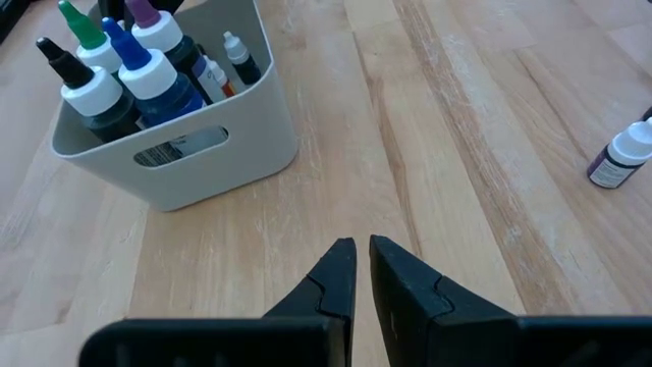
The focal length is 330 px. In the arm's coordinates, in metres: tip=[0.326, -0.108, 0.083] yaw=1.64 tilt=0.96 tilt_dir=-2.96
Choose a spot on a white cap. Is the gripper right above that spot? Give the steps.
White cap: at (92, 98)
Where the gripper would land: (373, 312)
Error right in the picture ~ -0.142 m
Error up in the picture ~ 0.097 m
Picture right, in the arm's axes = (cos(yaw), sin(yaw)) = (cos(1.64), sin(1.64)) = (-0.069, 0.998)
Picture up, in the arm's axes = (-sin(yaw), cos(yaw)) = (-0.998, -0.069)
Move = error right * picture right + error up * picture up = -0.142 * (-0.069, 0.998) + 0.097 * (-0.998, -0.069) = (-0.087, -0.148) m
Target = tip + move = (0.326, -0.108) + (-0.087, -0.148) = (0.239, -0.256) m
Distance to move = sqrt((-0.087)**2 + (-0.148)**2) = 0.172 m
Lined up (within 0.02 m)? 0.172 >= 0.02, so no
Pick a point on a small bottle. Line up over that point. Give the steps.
Small bottle: at (626, 154)
Where the gripper would land: (373, 312)
Error right in the picture ~ 0.139 m
Error up in the picture ~ 0.065 m
Picture right, in the arm's axes = (cos(yaw), sin(yaw)) = (cos(1.64), sin(1.64)) = (-0.069, 0.998)
Picture up, in the arm's axes = (-sin(yaw), cos(yaw)) = (-0.998, -0.069)
Move = error right * picture right + error up * picture up = 0.139 * (-0.069, 0.998) + 0.065 * (-0.998, -0.069) = (-0.074, 0.134) m
Target = tip + move = (0.326, -0.108) + (-0.074, 0.134) = (0.252, 0.026) m
Distance to move = sqrt((-0.074)**2 + 0.134**2) = 0.153 m
Already lined up (within 0.02 m)? 0.153 >= 0.02, so no
